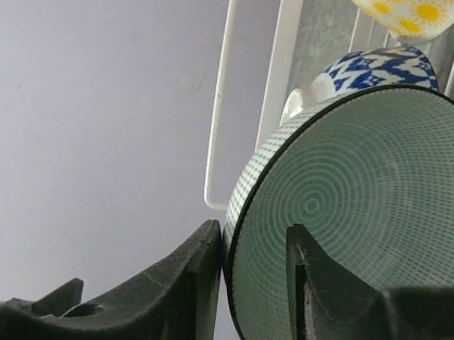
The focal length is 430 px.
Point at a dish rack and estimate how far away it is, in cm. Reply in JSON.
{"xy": [366, 27], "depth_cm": 28.8}
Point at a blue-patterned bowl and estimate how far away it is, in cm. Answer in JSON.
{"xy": [354, 72], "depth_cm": 21.2}
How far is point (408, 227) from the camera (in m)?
0.182
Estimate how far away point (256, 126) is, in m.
0.728
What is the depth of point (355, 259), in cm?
18.4
